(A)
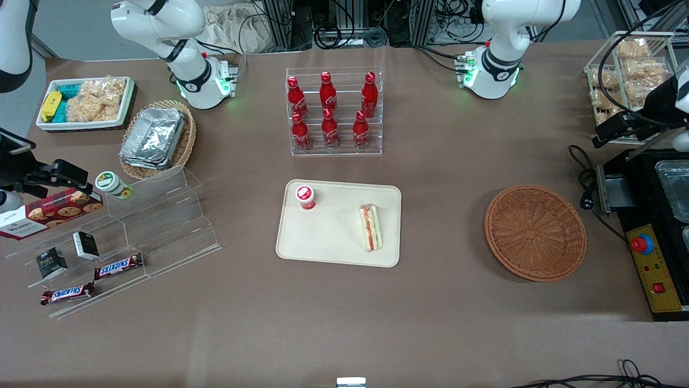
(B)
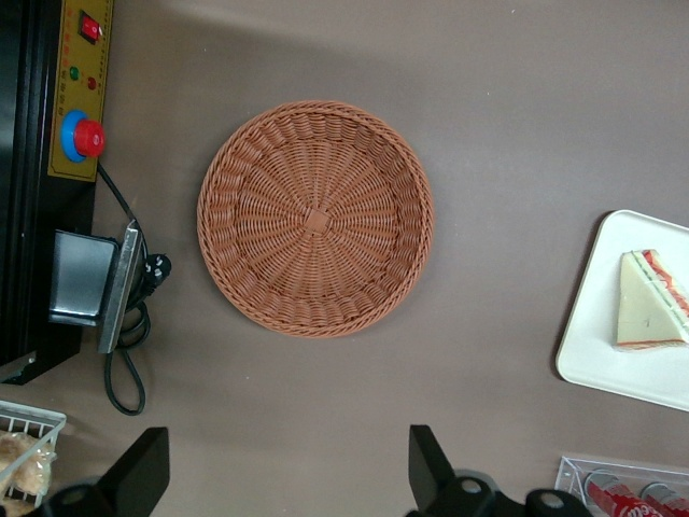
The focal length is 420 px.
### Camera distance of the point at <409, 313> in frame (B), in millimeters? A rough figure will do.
589

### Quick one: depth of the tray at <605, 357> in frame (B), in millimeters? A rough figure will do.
621

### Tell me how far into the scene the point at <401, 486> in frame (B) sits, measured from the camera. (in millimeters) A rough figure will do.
617

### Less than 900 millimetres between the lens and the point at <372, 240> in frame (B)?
yes

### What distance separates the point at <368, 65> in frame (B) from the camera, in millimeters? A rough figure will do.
547

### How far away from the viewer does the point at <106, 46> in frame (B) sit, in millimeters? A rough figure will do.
500

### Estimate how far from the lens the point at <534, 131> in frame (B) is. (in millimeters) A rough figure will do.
575

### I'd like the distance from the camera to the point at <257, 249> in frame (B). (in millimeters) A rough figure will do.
543

